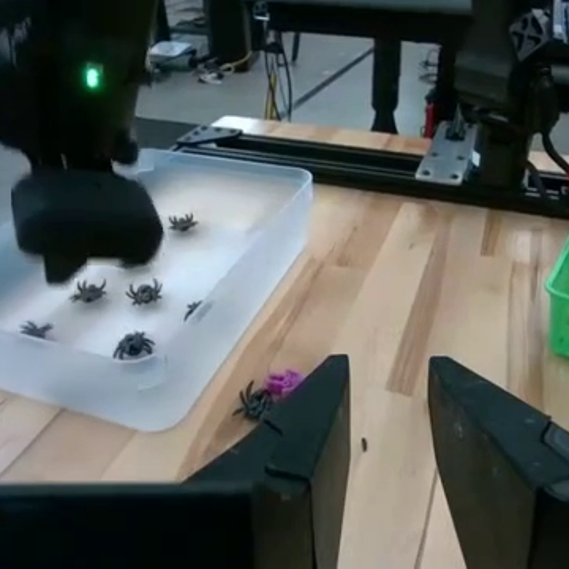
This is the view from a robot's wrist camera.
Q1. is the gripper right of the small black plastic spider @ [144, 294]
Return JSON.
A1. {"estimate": true}

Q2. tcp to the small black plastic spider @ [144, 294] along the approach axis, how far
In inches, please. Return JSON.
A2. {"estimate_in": 10.9}

